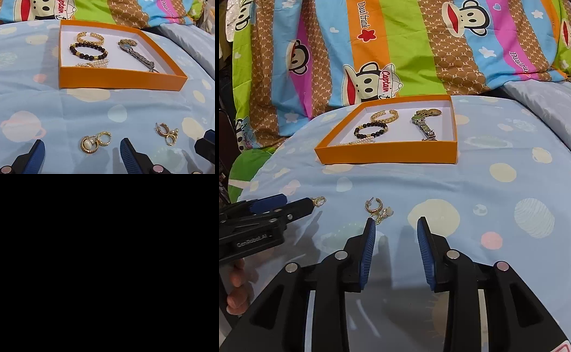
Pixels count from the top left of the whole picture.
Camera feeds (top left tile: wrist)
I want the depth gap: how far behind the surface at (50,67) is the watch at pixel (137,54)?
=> Around 8 centimetres.
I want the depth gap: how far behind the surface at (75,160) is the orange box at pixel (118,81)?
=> Around 8 centimetres.
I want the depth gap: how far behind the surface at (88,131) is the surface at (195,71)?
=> Around 20 centimetres.
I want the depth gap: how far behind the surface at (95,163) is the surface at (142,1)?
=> Around 43 centimetres.
